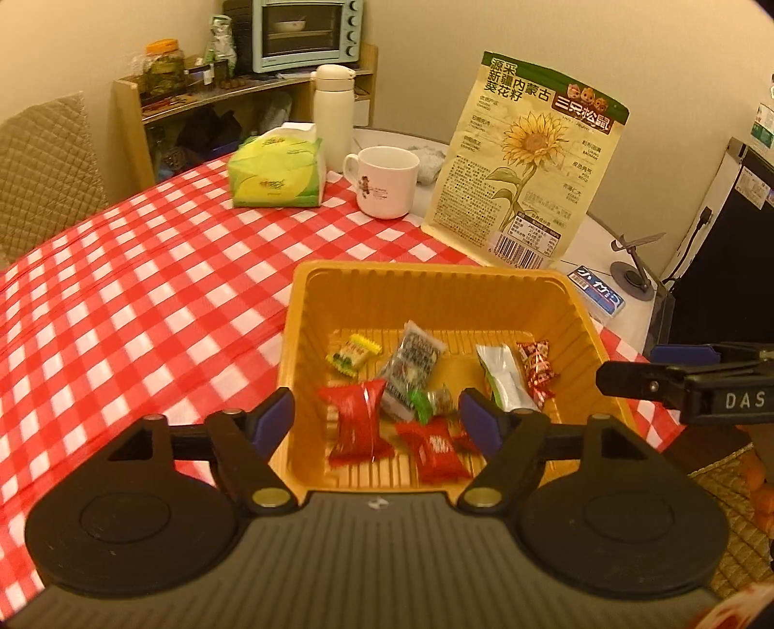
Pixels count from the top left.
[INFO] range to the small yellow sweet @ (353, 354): 12.9in
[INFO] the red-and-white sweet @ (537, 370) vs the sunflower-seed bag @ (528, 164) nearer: the red-and-white sweet
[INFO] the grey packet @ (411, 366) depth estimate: 12.1in
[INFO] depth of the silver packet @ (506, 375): 12.1in
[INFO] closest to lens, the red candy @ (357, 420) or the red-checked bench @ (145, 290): the red candy
